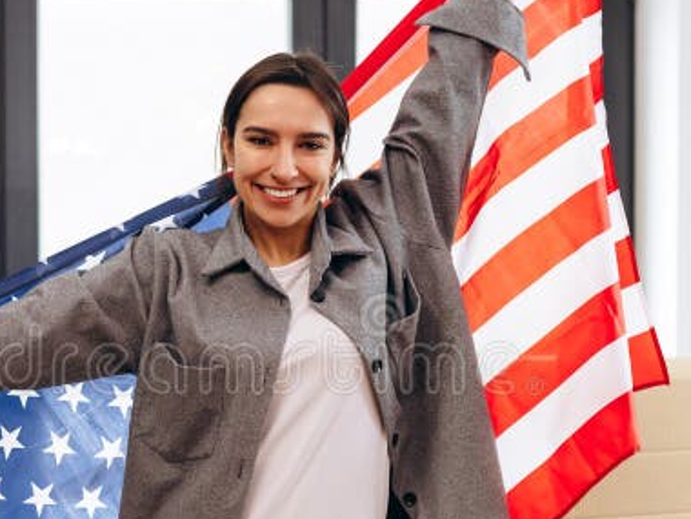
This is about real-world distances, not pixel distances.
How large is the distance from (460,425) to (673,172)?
5.70 feet

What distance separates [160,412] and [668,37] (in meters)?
2.02

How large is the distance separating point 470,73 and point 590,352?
0.47m

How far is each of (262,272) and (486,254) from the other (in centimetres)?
51

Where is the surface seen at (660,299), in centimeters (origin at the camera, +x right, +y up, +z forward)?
(71, -9, 343)

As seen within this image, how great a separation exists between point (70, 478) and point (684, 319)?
174cm

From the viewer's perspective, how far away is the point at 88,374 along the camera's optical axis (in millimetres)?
1764

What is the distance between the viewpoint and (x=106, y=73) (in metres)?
3.31

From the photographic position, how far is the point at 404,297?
1.83 metres

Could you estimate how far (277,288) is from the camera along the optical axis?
1.74 metres

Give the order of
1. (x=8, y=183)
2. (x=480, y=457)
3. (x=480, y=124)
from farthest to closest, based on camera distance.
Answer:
(x=8, y=183)
(x=480, y=124)
(x=480, y=457)

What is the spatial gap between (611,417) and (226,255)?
652mm

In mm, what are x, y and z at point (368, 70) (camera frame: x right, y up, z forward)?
(33, 276, 2211)

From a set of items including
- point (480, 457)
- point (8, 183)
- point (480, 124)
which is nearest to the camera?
point (480, 457)

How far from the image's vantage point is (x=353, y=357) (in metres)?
1.73

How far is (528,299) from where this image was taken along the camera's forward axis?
2139 mm

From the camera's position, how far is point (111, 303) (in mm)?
1758

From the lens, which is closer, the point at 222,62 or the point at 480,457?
the point at 480,457

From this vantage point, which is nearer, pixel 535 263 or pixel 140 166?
pixel 535 263

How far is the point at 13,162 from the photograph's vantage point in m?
3.24

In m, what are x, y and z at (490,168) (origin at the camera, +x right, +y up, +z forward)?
(0.20, 0.13, 2.14)

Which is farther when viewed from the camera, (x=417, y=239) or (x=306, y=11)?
(x=306, y=11)

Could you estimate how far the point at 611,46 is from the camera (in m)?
3.52
